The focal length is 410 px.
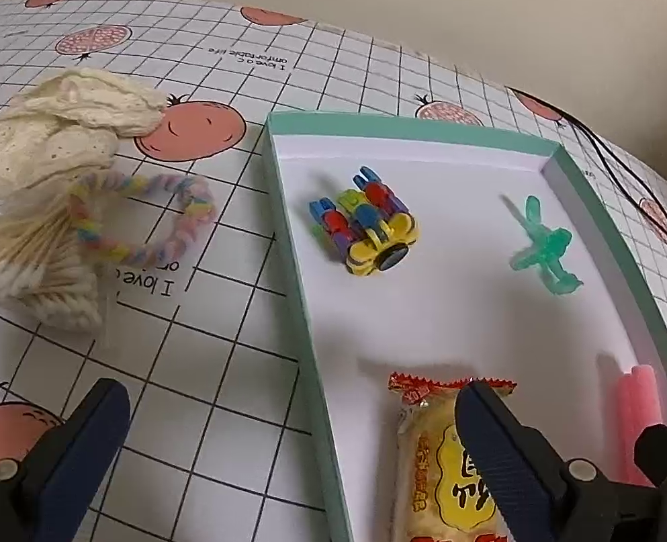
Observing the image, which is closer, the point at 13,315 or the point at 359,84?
the point at 13,315

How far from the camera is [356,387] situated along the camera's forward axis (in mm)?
170

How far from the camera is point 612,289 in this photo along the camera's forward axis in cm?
23.8

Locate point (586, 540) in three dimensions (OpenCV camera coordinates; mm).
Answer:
(46, 47, 50)

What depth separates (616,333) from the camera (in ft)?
0.735

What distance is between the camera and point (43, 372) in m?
0.130

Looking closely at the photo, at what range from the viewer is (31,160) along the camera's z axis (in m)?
0.157

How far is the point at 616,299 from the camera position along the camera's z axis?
0.234 m

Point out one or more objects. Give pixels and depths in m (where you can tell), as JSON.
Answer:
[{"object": "cream cloth", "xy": [70, 123], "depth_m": 0.167}, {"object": "yellow snack packet", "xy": [450, 506], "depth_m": 0.119}, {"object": "pink hair roller", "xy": [641, 412]}, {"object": "colourful block toy", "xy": [366, 231], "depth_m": 0.181}, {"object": "rainbow hair tie", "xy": [144, 217]}, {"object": "green-rimmed white tray", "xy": [285, 211], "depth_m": 0.185}]

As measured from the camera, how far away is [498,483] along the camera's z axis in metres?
0.083

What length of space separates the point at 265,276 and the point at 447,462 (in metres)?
0.112

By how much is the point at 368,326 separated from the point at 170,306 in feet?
0.291

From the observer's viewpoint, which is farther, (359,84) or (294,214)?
(359,84)

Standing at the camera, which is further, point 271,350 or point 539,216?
point 539,216

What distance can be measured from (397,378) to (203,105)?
0.204m

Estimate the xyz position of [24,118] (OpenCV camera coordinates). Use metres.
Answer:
(-0.158, -0.081, 0.158)

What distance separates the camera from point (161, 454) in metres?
0.131

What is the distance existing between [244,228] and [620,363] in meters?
0.243
